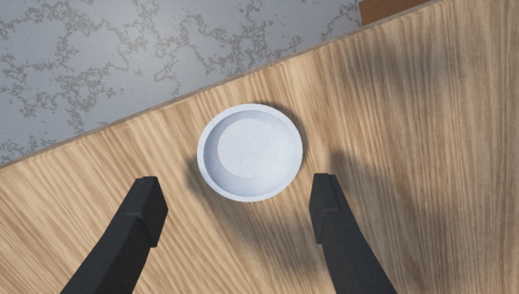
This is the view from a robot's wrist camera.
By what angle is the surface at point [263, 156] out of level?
0°

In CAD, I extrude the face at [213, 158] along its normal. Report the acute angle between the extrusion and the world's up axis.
49°

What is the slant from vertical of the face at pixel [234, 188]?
32°

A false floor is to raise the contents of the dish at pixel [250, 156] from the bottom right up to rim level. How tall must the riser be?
0.4 in

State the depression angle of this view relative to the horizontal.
69°

